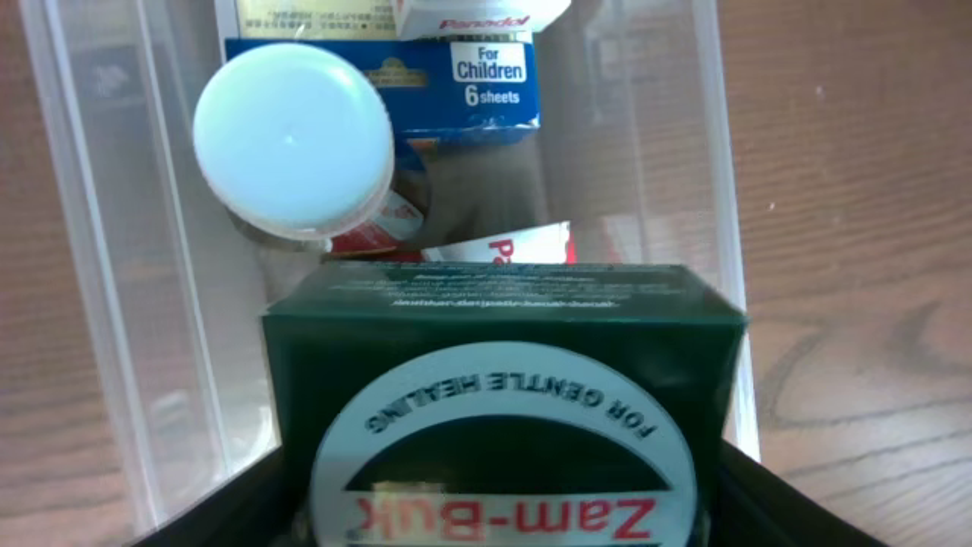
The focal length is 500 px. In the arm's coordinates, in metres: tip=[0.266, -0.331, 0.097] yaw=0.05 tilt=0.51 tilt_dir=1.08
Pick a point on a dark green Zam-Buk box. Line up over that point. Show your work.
Dark green Zam-Buk box: at (504, 392)
Going straight down, the gripper lands at: (484, 449)
Error right in the picture ≈ -0.006 m (measured parallel to the ground, though from here the point appears right of the landing spot)
Error up in the picture ≈ 0.019 m
Picture right, in the arm's axes = (cos(yaw), sin(yaw)) = (cos(0.05), sin(0.05)) = (0.999, 0.050)
Picture up, in the arm's axes = (-sin(yaw), cos(yaw)) = (-0.050, 0.999)
Move = error right × picture right + error up × picture up = -0.006 × (0.999, 0.050) + 0.019 × (-0.050, 0.999) = (-0.007, 0.019) m
New position = tip + move = (0.266, -0.331) + (-0.007, 0.019) = (0.259, -0.312) m
Distance to move = √((-0.007)² + 0.019²) = 0.02025 m
Lined up before moving (within 0.02 m)? 0.02025 ≥ 0.02, so no
